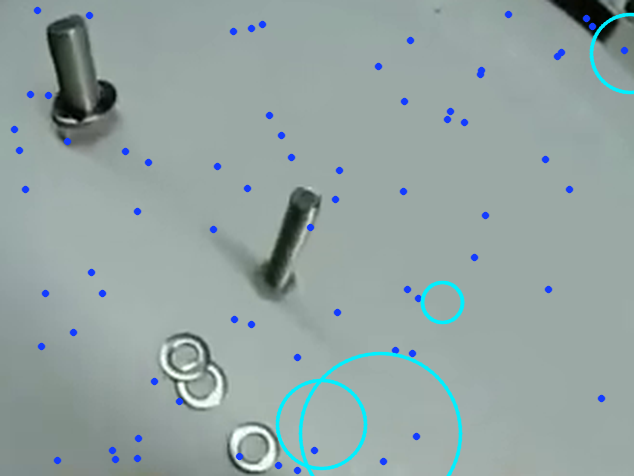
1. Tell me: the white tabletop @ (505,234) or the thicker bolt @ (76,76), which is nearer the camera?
The thicker bolt sits closer.
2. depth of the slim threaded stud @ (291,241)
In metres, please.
Somewhere near 0.138 meters.
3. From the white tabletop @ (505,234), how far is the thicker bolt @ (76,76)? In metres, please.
Just about 0.242 meters.
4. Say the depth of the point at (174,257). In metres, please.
I'd say 0.163 meters.
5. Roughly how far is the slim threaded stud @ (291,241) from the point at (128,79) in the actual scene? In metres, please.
I get 0.161 meters.
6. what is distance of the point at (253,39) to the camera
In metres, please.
Somewhere near 0.263 meters.
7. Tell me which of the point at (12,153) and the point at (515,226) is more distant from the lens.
The farther one is the point at (515,226).
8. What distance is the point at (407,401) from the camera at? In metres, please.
Depth: 0.158 meters.
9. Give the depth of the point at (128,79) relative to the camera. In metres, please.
0.215 meters or so.
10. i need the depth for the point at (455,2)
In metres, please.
Maybe 0.429 meters.
